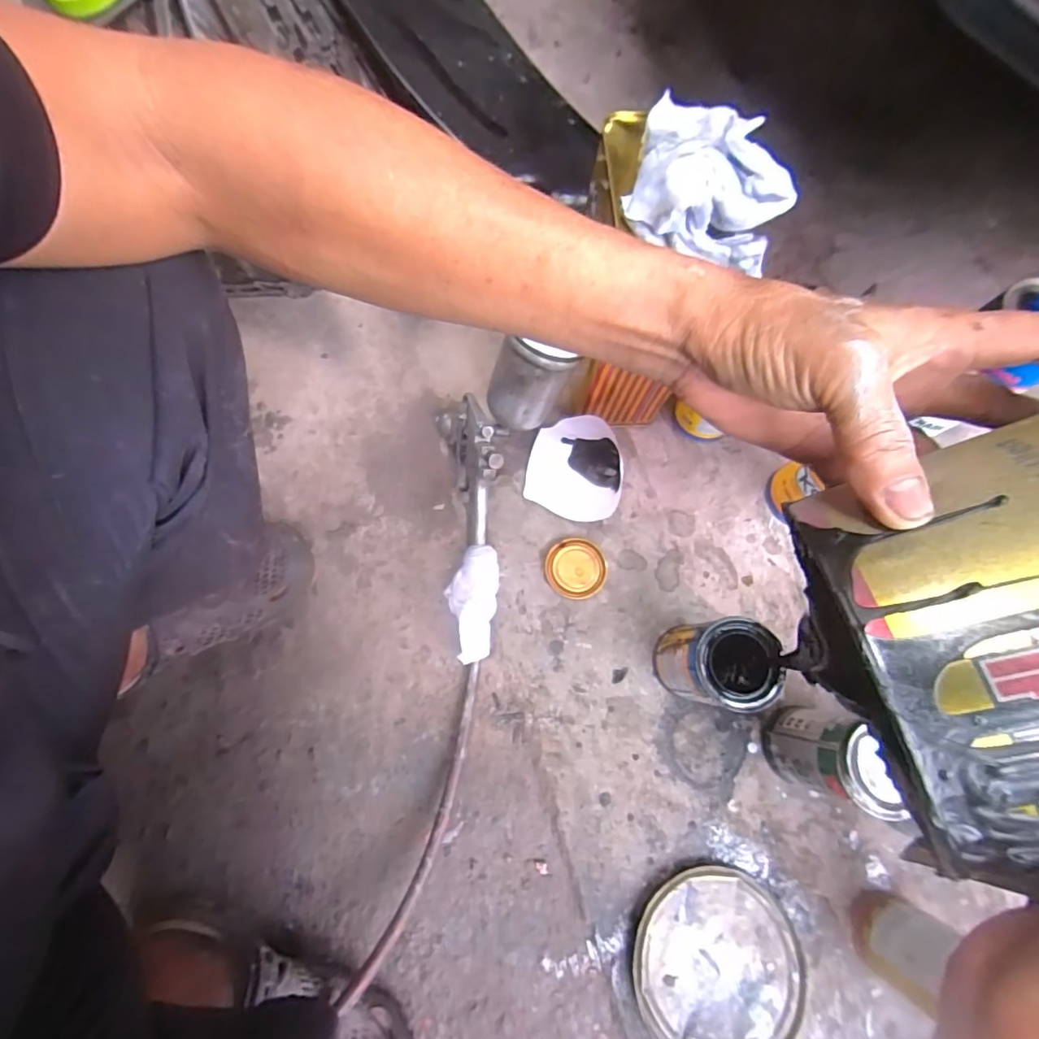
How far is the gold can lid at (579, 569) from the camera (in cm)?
57.6
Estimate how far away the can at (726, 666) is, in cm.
49.3
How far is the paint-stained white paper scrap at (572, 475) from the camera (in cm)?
57.5
